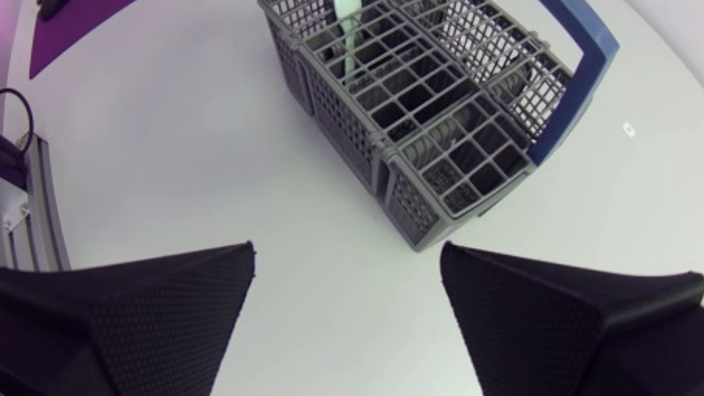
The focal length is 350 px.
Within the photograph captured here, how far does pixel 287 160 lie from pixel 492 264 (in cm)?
26.2

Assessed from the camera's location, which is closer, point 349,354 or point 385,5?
point 385,5

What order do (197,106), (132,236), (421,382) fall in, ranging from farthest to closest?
(197,106), (132,236), (421,382)

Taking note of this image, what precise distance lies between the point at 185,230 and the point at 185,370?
25.9 cm

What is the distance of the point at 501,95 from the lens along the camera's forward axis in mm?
201

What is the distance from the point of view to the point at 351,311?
0.909ft

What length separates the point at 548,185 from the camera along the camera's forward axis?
0.305 metres

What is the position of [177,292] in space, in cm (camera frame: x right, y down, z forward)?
(-3.7, 2.1, 6.7)

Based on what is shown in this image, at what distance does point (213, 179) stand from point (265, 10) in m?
0.164

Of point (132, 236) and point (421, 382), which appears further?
point (132, 236)

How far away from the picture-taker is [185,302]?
7.0 centimetres

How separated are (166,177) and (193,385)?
0.292m

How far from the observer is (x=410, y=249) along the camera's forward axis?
0.956 feet

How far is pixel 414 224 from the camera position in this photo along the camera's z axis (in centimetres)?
24.4

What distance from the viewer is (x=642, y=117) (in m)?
0.327

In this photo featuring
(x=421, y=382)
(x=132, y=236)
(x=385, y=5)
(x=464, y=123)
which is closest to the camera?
(x=464, y=123)

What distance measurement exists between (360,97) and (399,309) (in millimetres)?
171

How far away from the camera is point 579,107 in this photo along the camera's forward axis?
13.2 cm

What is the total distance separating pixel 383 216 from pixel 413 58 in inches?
5.42

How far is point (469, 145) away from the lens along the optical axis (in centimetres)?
19.3

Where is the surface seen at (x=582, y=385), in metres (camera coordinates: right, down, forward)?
(0.039, 0.033, 0.044)

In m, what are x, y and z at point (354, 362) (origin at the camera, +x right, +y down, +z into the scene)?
(0.002, 0.133, 0.264)

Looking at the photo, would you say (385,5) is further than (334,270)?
No
